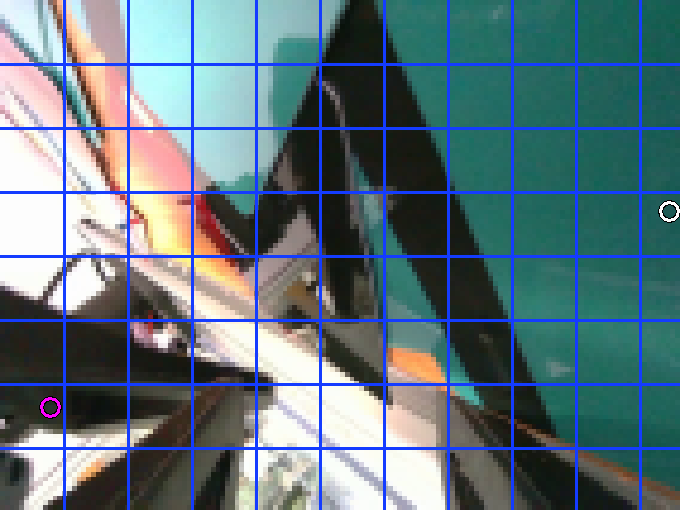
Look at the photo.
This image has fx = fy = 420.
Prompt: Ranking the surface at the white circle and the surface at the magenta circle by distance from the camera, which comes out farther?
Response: the surface at the magenta circle

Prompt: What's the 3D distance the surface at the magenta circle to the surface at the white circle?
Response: 5.6 inches

